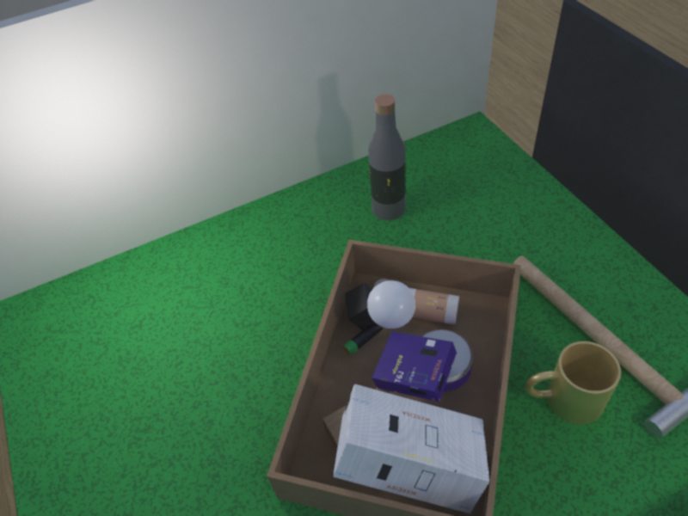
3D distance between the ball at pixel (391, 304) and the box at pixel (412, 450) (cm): 20.2
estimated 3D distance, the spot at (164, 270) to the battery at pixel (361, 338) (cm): 37.3
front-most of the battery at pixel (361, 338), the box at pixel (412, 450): box
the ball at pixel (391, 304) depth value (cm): 82.5
